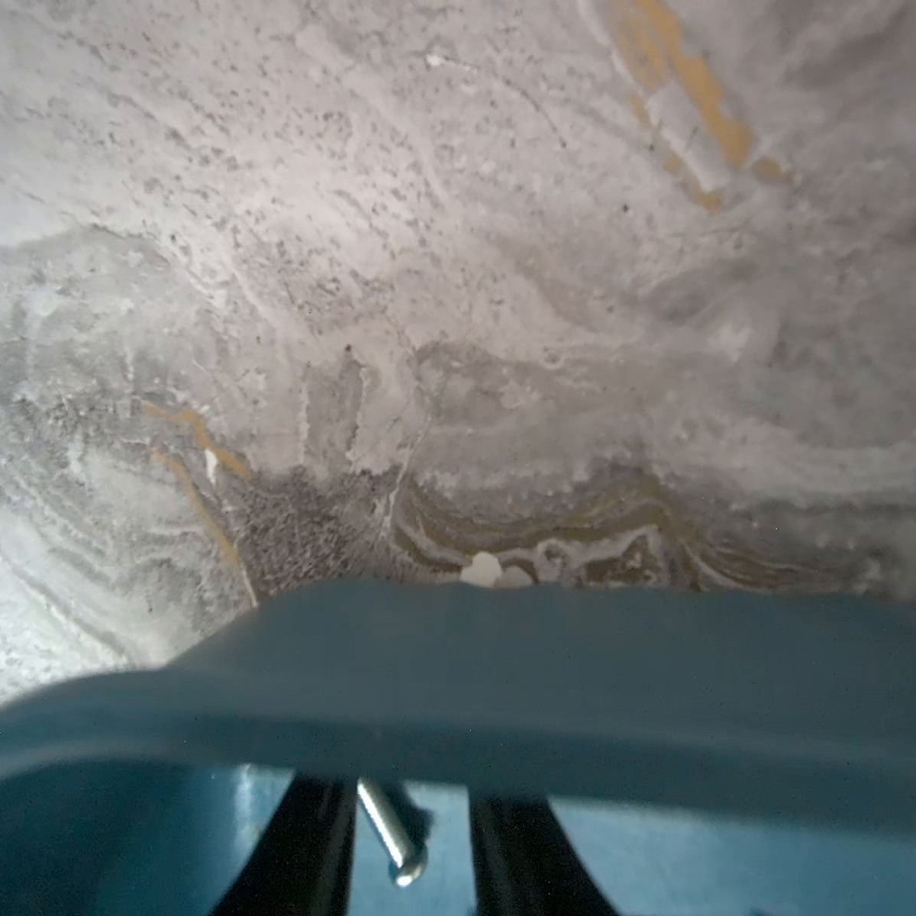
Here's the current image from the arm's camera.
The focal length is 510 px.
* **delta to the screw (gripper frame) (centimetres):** left by 0.3, down by 3.0, back by 0.2
